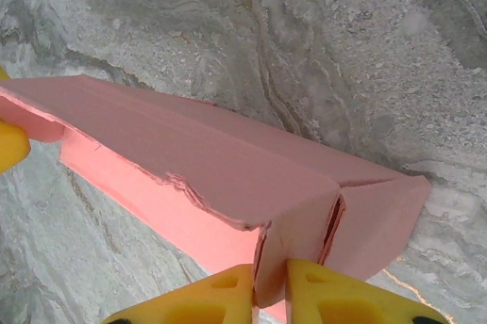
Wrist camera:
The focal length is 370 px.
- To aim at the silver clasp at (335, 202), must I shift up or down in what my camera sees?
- Not in the image.
